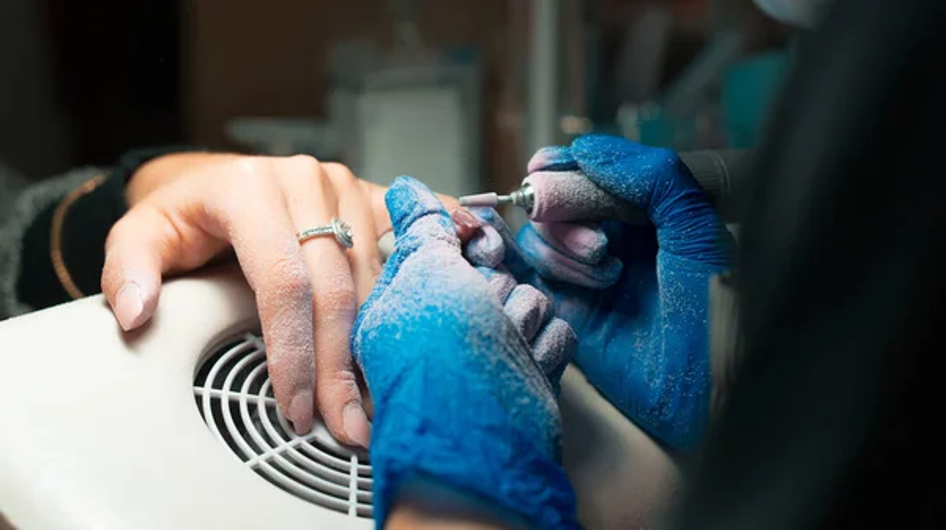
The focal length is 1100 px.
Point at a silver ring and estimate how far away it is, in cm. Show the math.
Location: (330, 231)
Endpoints: (297, 234), (352, 234)
Size in pixels = 352 - 297 = 55 px
Actual size ~ 2.0 cm
Distance = focal length * actual size / size in pixels = 1100 * 2.0 / 55 = 40.0 cm
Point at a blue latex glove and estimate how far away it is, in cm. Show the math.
Location: (633, 281)
Endpoints: (595, 136), (677, 448)
Size in pixels = sqrt((677 - 595)**2 + (448 - 136)**2) = 323 px
Actual size ~ 10.8 cm
Distance = focal length * actual size / size in pixels = 1100 * 10.8 / 323 = 36.8 cm
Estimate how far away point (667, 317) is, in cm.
36.3
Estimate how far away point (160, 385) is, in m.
0.356
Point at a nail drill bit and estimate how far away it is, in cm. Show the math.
Location: (502, 201)
Endpoints: (461, 202), (533, 197)
Size in pixels = sqrt((533 - 461)**2 + (202 - 197)**2) = 72 px
Actual size ~ 2.4 cm
Distance = focal length * actual size / size in pixels = 1100 * 2.4 / 72 = 36.7 cm
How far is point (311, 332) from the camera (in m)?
0.368
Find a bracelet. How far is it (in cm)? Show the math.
Location: (59, 234)
Endpoints: (67, 292), (84, 182)
Size in pixels = sqrt((84 - 67)**2 + (292 - 182)**2) = 111 px
Actual size ~ 4.9 cm
Distance = focal length * actual size / size in pixels = 1100 * 4.9 / 111 = 48.6 cm
